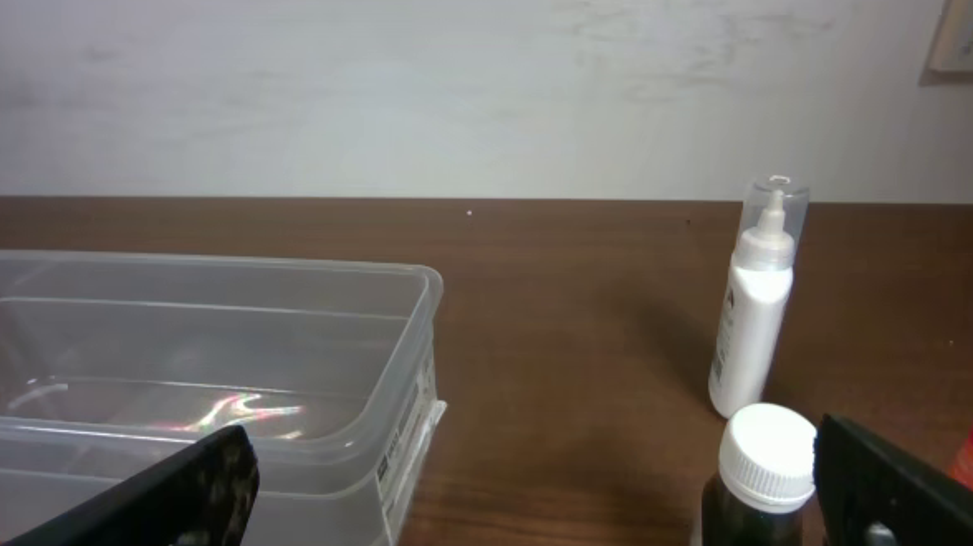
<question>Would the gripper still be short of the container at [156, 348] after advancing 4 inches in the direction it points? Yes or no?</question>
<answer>Yes.</answer>
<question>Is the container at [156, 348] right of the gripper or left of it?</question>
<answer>left</answer>
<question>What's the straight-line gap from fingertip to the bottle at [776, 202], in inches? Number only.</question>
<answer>9.2</answer>
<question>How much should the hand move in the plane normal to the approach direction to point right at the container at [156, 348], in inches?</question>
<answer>left: 9.3 / down: 5.0</answer>
